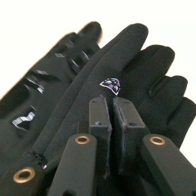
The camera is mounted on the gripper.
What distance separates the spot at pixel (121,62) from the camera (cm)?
I'd estimate 13.3cm.
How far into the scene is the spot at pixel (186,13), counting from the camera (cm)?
The spot at pixel (186,13) sits about 24.8cm away.
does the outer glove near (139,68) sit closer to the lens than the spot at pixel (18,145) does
Yep.
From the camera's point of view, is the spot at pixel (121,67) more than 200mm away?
Nope.
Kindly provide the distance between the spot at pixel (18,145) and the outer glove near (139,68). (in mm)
128mm
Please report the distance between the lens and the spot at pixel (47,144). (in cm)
I'd say 12.6cm.
